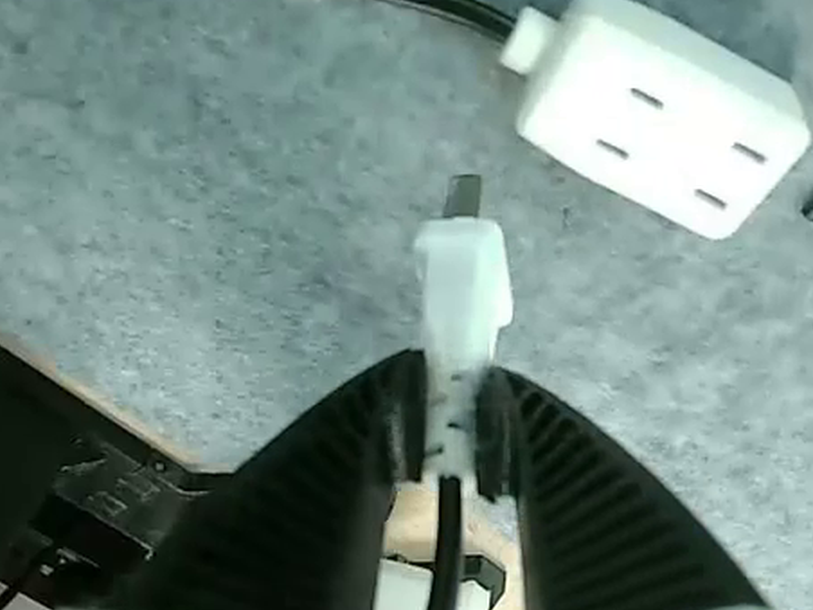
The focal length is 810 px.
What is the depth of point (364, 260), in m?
0.19
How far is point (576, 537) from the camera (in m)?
0.09
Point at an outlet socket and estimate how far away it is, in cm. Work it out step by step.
Location: (659, 132)
Endpoints: (511, 34), (780, 179)
Size in the image = sqrt((780 - 511)**2 + (179 - 34)**2) = 306 px
Real size ~ 5.6 cm
Distance = focal length * real size / size in the image = 810 * 5.6 / 306 = 14.8 cm
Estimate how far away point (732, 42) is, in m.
0.15
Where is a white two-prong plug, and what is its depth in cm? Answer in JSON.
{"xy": [461, 283], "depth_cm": 13.1}
